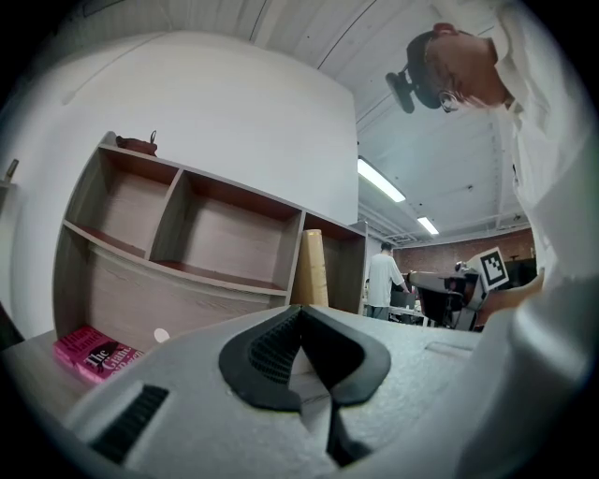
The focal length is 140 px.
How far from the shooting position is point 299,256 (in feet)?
1.207

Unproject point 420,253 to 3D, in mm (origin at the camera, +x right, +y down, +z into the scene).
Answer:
(3858, 489, 3697)

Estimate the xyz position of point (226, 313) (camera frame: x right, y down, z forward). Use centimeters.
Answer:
(-21.6, 22.4, 35.8)

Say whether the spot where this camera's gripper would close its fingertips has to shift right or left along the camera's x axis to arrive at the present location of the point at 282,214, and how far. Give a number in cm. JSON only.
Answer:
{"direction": "left", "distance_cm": 6.1}

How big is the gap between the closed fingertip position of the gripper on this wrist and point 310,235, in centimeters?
23.8

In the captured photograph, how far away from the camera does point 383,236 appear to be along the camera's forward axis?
165.96 inches

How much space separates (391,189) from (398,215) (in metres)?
1.712

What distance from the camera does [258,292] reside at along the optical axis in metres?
0.287

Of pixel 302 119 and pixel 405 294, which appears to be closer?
pixel 302 119

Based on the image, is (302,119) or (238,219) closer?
(238,219)

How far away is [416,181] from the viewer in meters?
1.953

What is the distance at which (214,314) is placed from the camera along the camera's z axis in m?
0.344

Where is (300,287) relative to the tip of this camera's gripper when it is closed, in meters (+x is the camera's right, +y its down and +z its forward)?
(-0.005, 0.079, 0.252)

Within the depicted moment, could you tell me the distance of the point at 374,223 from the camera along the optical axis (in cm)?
371.0

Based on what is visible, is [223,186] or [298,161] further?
[298,161]

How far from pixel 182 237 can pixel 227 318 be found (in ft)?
0.888

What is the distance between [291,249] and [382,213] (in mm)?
3611

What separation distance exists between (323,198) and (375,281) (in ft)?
6.360

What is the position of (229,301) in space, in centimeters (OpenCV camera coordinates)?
(-20.4, 18.7, 36.8)

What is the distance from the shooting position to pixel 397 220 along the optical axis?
130.61 inches

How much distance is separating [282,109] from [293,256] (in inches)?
28.54

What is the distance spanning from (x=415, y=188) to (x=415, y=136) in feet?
3.837

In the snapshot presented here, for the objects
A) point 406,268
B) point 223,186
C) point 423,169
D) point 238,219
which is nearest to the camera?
point 223,186

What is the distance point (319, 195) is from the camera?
1.874 feet

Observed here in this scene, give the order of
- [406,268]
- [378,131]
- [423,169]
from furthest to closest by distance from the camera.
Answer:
[406,268] > [423,169] > [378,131]

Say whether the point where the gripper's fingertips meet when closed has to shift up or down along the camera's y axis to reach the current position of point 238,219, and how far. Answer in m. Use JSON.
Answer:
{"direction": "up", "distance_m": 0.111}

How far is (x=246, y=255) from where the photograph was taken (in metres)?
0.413
